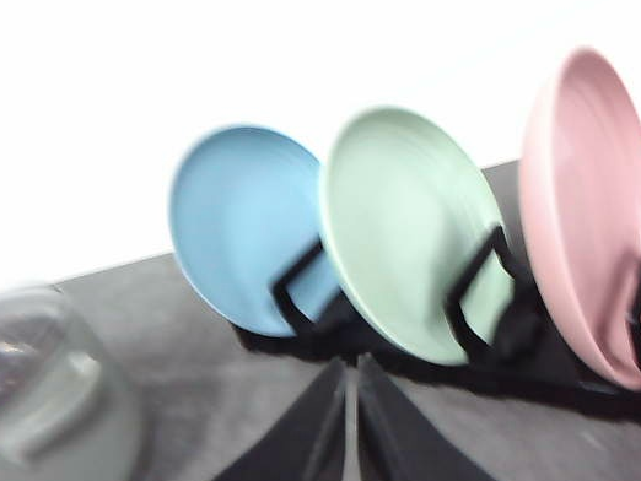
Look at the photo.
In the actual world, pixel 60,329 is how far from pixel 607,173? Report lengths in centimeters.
39.4 centimetres
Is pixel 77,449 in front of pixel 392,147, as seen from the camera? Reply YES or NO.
YES
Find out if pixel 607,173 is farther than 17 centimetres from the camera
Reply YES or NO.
YES
